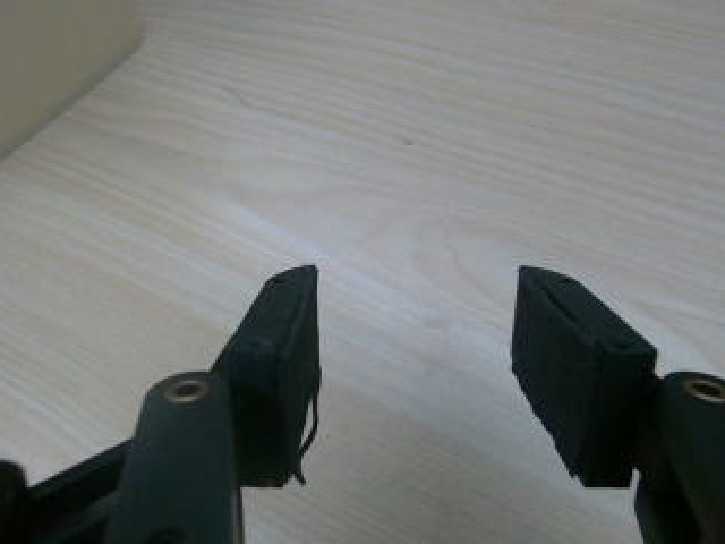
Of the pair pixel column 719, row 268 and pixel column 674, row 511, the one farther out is pixel column 719, row 268.
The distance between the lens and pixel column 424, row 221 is nineteen centimetres.
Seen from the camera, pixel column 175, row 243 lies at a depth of nineteen centimetres.
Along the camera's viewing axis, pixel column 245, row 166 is twenty-one centimetres out.
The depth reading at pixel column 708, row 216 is eighteen centimetres.
